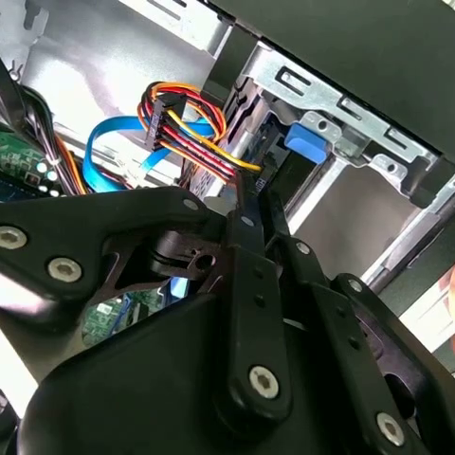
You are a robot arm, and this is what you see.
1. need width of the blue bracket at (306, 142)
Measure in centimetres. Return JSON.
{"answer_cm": 1.0}
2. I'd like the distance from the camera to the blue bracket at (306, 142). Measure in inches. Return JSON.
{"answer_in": 5.6}
